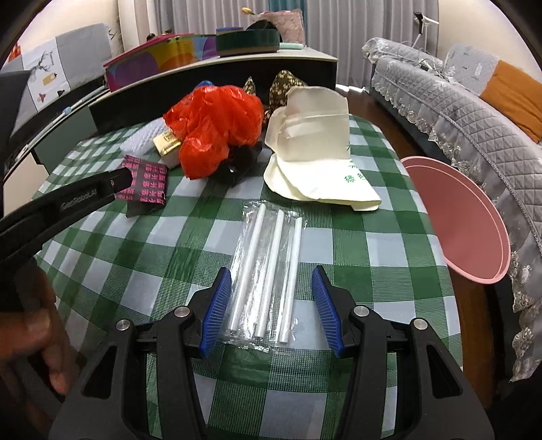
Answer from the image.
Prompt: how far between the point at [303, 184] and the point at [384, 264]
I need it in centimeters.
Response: Approximately 9.4 centimeters.

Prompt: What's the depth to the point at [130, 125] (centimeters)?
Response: Close to 36.7 centimeters.

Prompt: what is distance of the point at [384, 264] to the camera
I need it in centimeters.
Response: I'd say 13.1 centimeters.

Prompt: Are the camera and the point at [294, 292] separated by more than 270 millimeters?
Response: no

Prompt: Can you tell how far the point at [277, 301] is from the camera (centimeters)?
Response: Looks like 11.9 centimeters.

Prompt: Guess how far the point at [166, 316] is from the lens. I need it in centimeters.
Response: 7.0 centimeters, roughly.

